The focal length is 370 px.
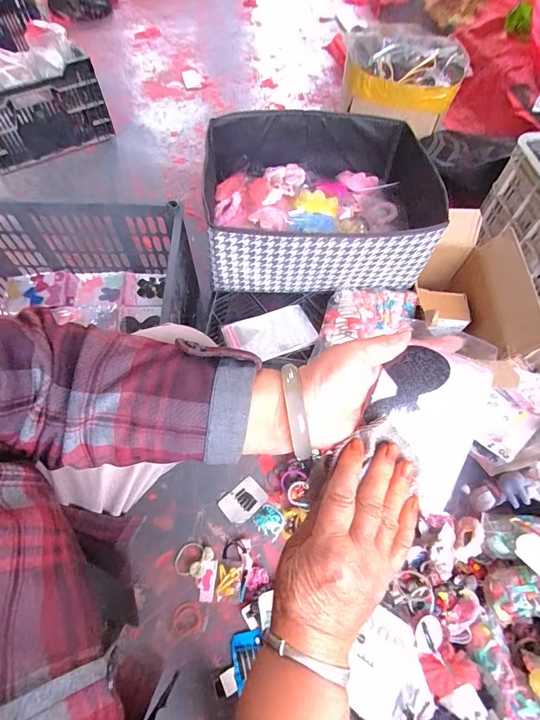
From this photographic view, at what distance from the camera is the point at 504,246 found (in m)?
0.771

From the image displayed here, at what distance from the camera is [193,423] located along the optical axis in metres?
0.268

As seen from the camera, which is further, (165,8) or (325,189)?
(165,8)

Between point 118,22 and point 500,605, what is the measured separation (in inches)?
100.79

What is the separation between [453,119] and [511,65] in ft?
0.707

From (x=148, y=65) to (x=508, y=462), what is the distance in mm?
1985

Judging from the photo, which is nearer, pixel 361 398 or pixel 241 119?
pixel 361 398

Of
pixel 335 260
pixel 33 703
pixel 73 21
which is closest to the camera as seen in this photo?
pixel 33 703

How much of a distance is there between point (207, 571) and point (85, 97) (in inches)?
56.33

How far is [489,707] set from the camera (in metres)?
0.572

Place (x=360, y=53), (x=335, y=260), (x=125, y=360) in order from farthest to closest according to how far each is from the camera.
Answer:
(x=360, y=53) > (x=335, y=260) > (x=125, y=360)

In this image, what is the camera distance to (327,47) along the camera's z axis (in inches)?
62.26

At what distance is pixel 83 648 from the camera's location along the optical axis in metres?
0.212

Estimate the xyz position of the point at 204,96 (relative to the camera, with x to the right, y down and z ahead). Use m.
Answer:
(-0.256, -1.032, 1.433)

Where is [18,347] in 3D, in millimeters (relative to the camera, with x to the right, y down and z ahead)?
(-166, -8, 241)

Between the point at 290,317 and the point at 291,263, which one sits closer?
the point at 291,263

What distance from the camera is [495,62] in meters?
1.203

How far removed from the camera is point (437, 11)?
141.9cm

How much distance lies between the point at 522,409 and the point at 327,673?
76.1cm

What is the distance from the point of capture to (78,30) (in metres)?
1.767

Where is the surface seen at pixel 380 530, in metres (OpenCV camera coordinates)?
(0.078, 0.121, 0.259)

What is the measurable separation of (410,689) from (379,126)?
0.997 meters

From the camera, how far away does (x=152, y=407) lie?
10.50 inches
